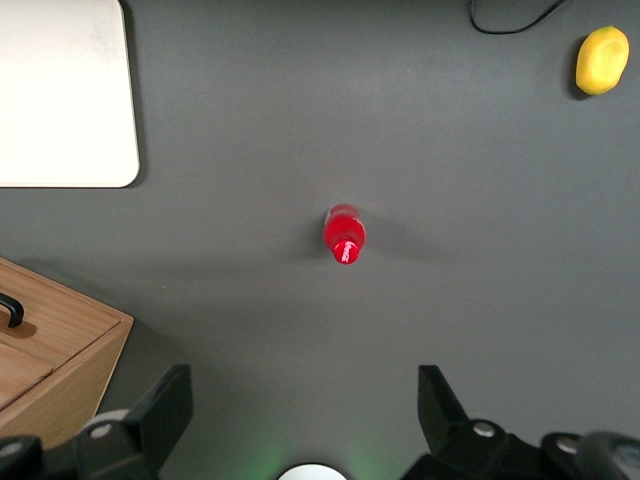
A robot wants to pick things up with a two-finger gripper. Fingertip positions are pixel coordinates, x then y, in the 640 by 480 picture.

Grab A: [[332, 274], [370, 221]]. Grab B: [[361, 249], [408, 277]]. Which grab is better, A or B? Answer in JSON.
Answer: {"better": "A", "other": "finger_hits_object"}

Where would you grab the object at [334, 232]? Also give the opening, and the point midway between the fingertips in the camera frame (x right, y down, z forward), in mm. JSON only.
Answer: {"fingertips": [[323, 226], [370, 257]], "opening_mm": 65, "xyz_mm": [25, 2, 436]}

